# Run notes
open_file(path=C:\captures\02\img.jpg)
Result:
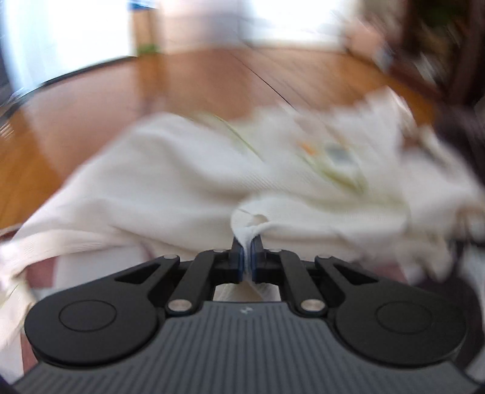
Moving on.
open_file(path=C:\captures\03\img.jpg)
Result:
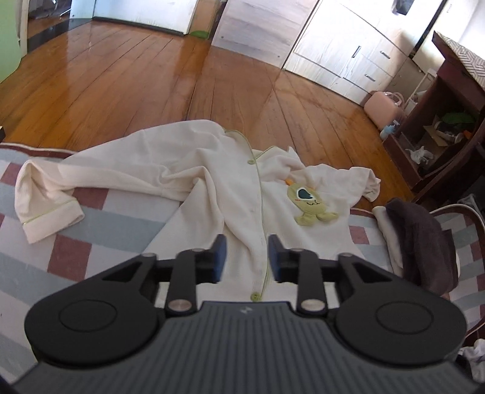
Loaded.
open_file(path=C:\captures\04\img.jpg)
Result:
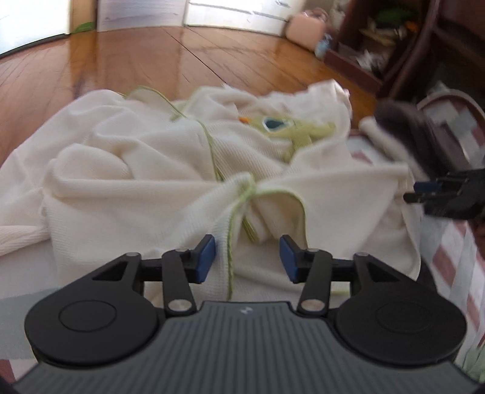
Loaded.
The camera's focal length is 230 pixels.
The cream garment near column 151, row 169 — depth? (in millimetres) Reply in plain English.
Looks like 182 millimeters.
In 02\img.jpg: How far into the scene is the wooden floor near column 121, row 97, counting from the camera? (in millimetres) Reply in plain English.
Around 538 millimeters.
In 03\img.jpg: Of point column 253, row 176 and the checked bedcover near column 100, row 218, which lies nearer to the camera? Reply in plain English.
Should be the checked bedcover near column 100, row 218.
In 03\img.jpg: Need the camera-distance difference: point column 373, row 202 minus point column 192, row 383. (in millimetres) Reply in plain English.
Roughly 632 millimeters.
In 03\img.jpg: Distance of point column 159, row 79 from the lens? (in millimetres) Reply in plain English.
It's 655 millimeters away.
